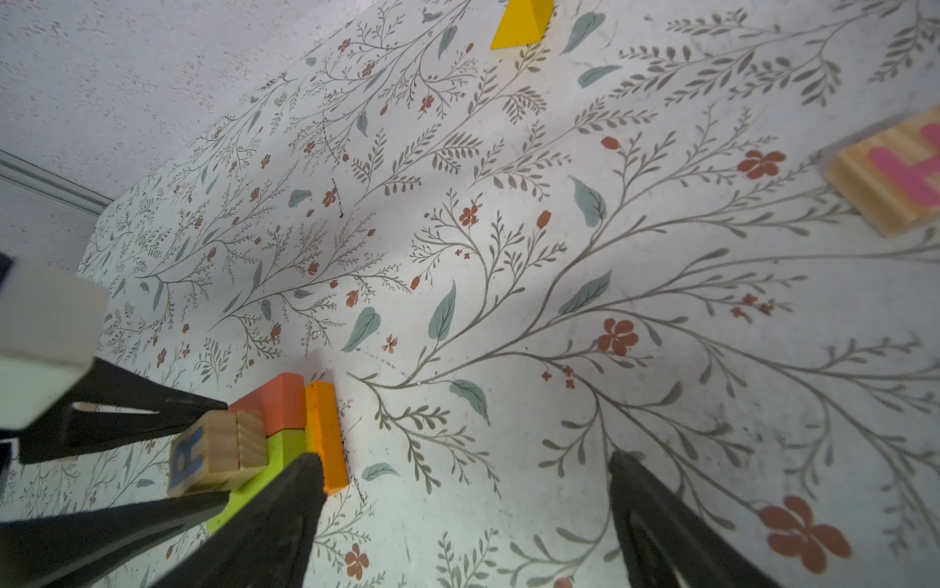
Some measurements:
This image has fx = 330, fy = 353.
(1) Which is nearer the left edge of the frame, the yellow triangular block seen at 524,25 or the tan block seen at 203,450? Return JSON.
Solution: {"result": "the tan block"}
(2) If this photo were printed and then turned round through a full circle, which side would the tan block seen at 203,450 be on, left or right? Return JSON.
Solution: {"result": "left"}
